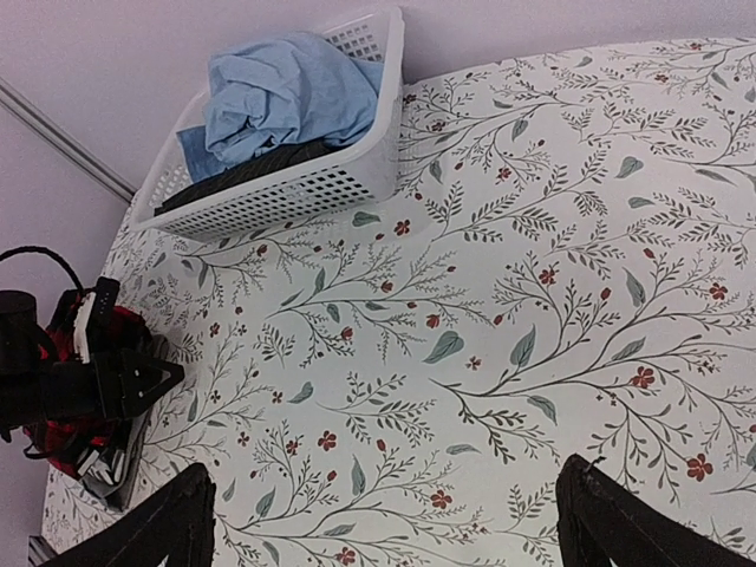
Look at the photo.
The basket at 358,174 or the blue cloth at 289,89 — which is the hand nearer to?
It's the basket that's closer.
